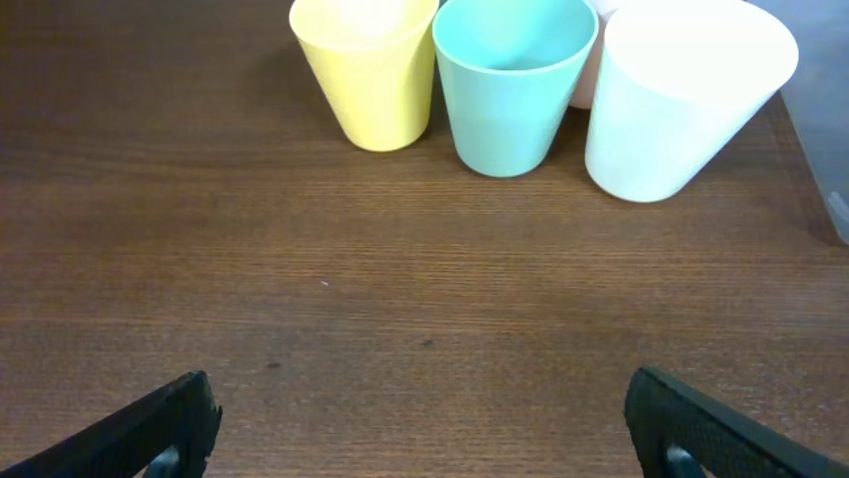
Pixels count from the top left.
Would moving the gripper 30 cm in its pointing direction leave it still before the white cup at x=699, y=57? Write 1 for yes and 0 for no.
0
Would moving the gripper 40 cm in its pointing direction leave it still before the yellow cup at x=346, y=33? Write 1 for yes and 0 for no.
0
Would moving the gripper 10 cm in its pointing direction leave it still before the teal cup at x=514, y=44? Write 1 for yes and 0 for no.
1
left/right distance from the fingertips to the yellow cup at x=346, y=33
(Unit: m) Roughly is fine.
0.05 to the left
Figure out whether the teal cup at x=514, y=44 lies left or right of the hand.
right
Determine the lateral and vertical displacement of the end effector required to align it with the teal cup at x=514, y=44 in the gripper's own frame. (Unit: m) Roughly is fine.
0.05 to the right; 0.06 up
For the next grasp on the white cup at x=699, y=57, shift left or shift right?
right
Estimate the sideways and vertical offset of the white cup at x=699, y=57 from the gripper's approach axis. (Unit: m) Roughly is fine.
0.12 to the right; 0.06 up
